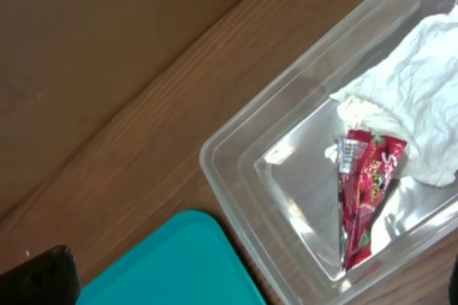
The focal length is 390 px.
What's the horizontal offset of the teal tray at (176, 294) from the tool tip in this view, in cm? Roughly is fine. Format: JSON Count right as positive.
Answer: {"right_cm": -11}
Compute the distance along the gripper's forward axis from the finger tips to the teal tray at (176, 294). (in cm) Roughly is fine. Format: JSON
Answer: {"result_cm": 27}
